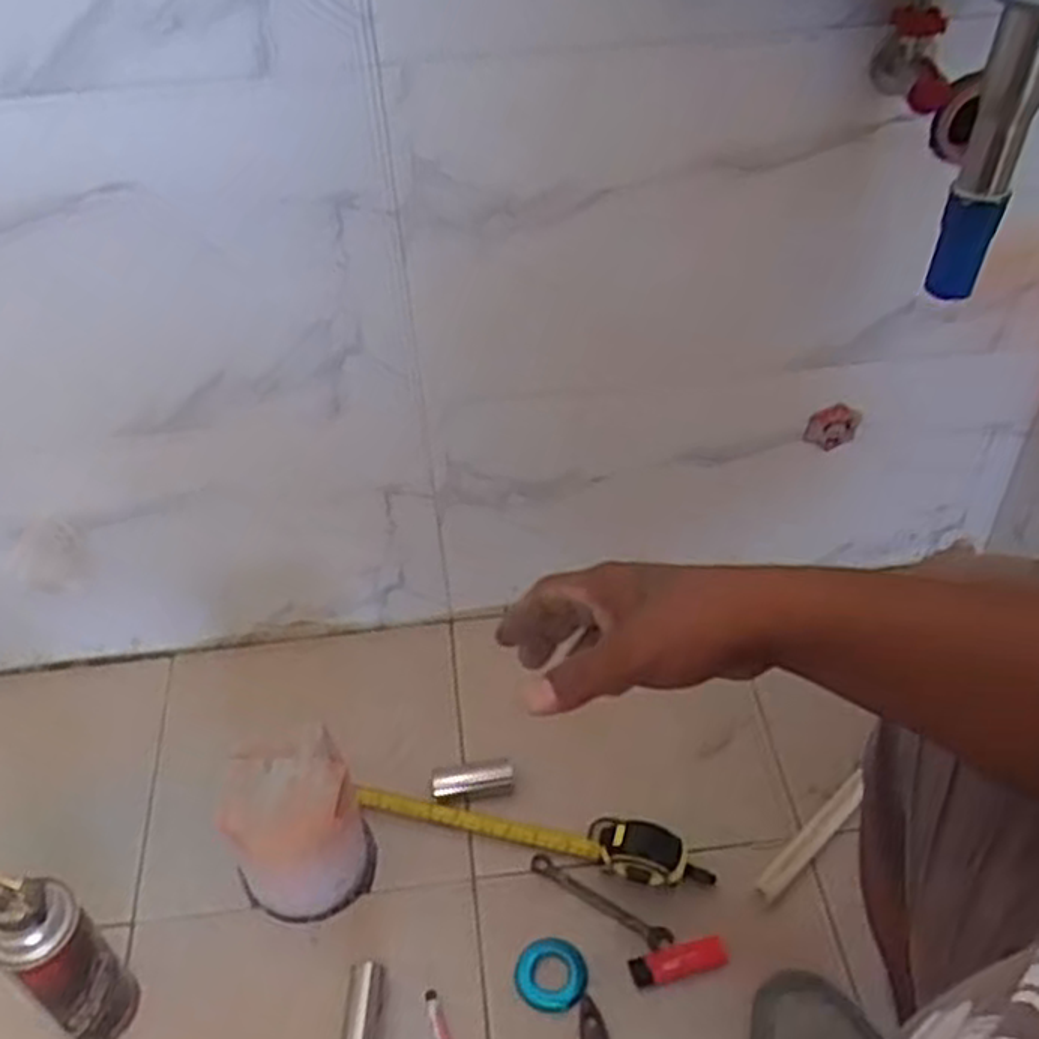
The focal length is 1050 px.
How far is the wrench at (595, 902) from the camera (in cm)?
91.6
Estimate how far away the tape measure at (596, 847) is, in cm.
94.3
